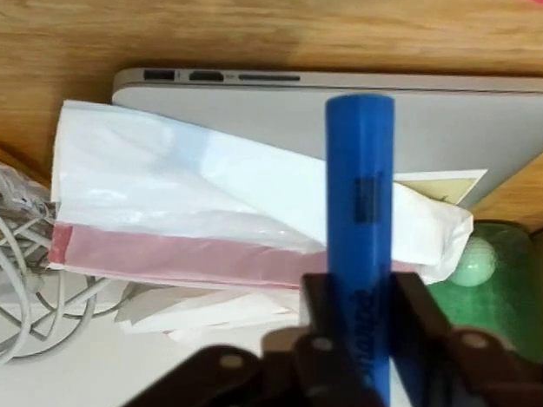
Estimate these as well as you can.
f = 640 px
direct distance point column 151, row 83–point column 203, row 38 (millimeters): 29
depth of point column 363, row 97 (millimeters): 163
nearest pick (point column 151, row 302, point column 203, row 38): point column 203, row 38
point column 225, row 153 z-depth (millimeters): 306
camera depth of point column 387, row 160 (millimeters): 164
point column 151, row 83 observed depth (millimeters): 265
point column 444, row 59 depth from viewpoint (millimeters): 278
